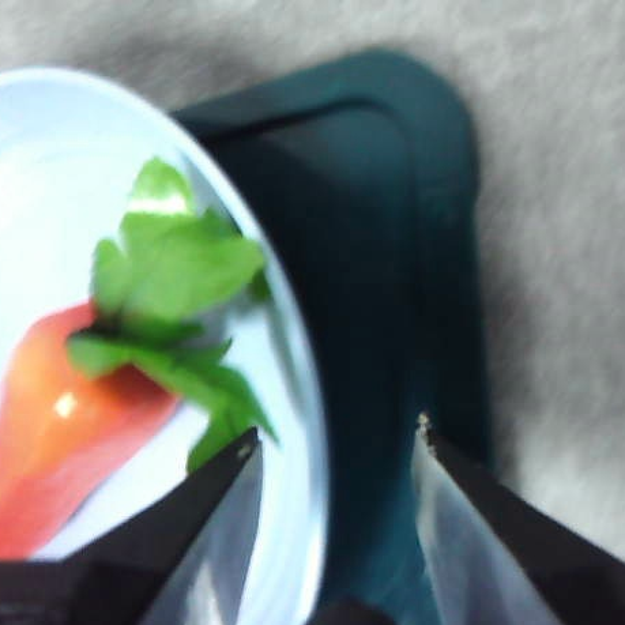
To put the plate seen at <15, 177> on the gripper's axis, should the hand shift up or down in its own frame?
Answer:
up
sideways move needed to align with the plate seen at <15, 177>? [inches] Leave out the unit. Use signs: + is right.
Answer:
-4.0
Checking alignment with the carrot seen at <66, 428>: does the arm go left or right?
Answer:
left
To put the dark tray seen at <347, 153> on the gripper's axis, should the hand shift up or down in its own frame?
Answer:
up
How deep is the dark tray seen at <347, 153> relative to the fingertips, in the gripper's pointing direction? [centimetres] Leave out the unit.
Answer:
5.2
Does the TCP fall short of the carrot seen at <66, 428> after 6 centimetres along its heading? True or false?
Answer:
False.
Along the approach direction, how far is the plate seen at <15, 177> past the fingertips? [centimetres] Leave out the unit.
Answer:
9.3
